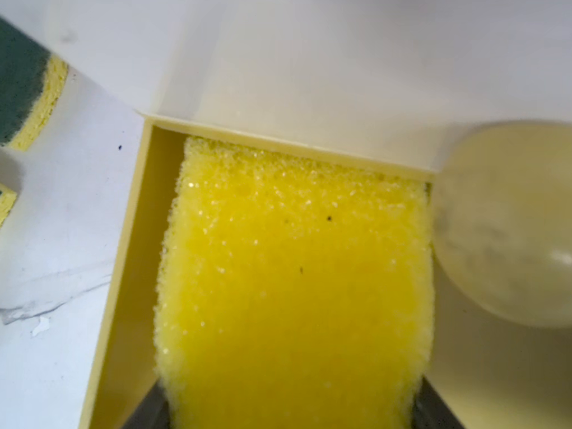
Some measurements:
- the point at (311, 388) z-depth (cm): 8.2
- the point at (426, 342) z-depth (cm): 8.6
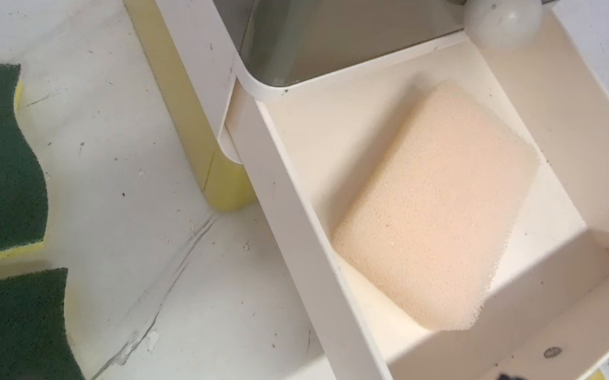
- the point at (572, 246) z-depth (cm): 29.1
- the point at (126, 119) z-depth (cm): 30.8
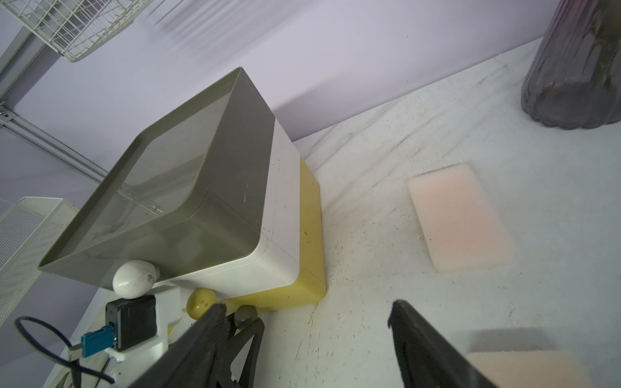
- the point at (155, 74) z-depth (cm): 45.3
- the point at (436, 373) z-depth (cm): 6.4
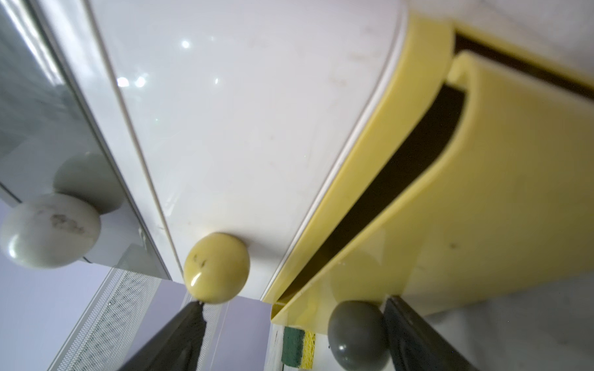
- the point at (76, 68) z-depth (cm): 5.2
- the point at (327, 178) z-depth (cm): 6.2
